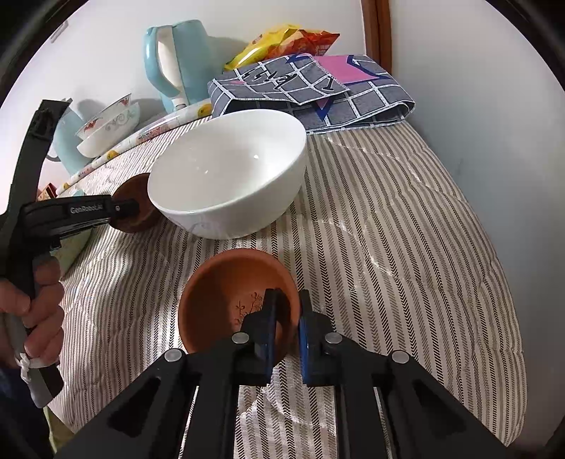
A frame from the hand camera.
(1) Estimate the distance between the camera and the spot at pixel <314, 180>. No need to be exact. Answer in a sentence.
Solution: The picture puts the spot at pixel <314, 180> at a depth of 19 cm.
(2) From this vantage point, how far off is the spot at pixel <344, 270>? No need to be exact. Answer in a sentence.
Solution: From the look of it, the spot at pixel <344, 270> is 14 cm from the camera.
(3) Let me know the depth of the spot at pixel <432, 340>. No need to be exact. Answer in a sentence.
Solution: The camera is separated from the spot at pixel <432, 340> by 10 cm.
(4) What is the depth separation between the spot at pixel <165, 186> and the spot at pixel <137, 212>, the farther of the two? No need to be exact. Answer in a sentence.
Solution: How much farther the spot at pixel <137, 212> is than the spot at pixel <165, 186> from the camera: 4 cm.
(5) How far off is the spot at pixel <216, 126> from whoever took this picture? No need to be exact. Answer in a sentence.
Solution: The depth at the spot at pixel <216, 126> is 17 cm.
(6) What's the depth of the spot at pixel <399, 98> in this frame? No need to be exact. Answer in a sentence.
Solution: Relative to the camera, the spot at pixel <399, 98> sits at a depth of 19 cm.
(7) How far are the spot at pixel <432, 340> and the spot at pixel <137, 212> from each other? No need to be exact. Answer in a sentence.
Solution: A straight line from the spot at pixel <432, 340> to the spot at pixel <137, 212> would be 28 cm long.
